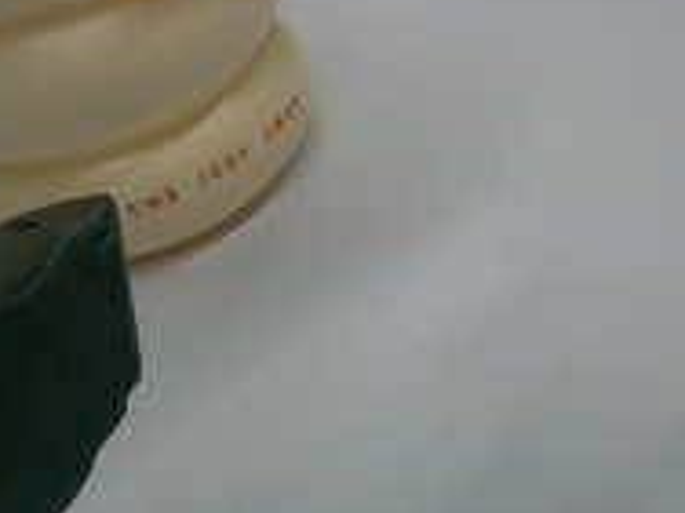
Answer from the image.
Question: Depth check: which is nearer the camera, the point at (x=679, y=482) or the point at (x=362, y=285)?
Answer: point at (x=679, y=482)

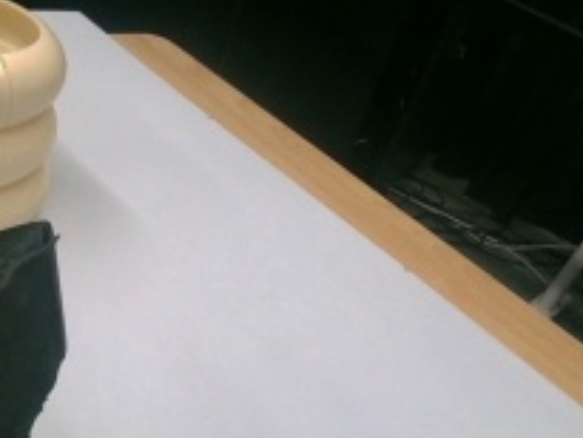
Question: Depth check: which is nearer the camera, the point at (x=271, y=314) or the point at (x=311, y=177)?
Answer: point at (x=271, y=314)

